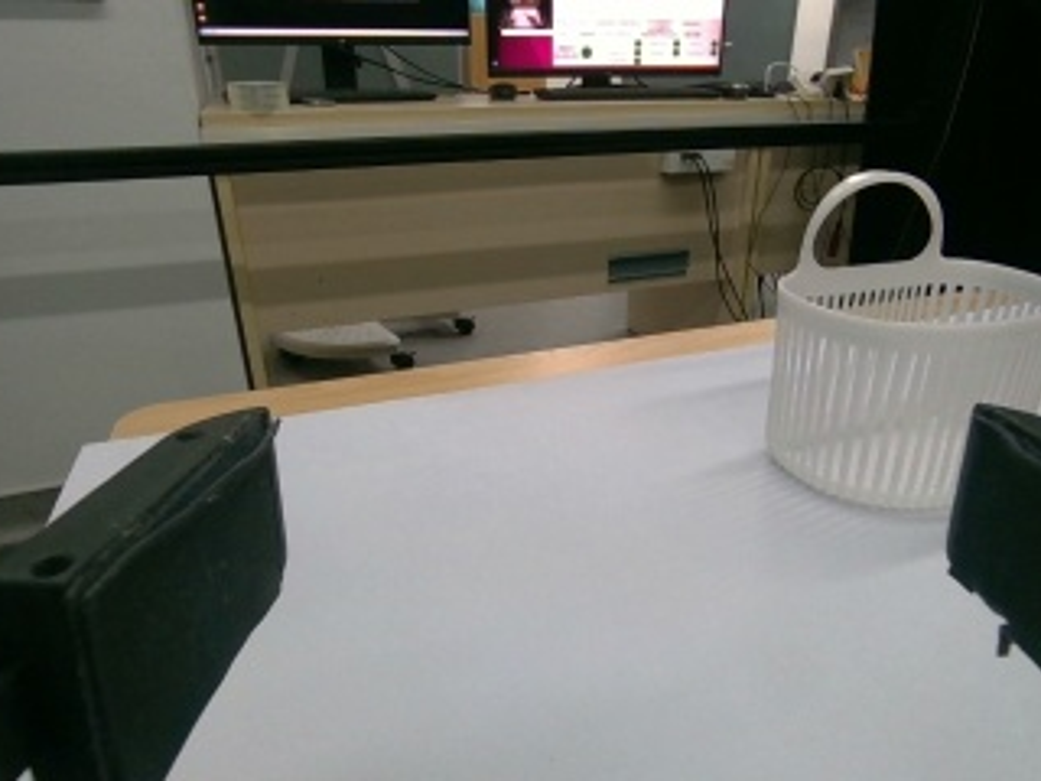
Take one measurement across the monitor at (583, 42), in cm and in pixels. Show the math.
Actual size ≈ 59.5 cm
Opposite edges: (489, 42), (723, 42)
Apparent size = 723 - 489 = 234 px
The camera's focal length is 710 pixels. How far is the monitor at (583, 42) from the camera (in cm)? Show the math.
Depth = focal length * actual size / apparent size = 710 * 59.5 / 234 = 180.5 cm
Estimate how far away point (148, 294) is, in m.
1.278
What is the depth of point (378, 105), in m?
1.385
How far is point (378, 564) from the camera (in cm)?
29.5
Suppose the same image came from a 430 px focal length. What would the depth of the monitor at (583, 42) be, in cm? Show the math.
Depth = focal length * actual size / apparent size = 430 * 59.5 / 234 = 109.3 cm
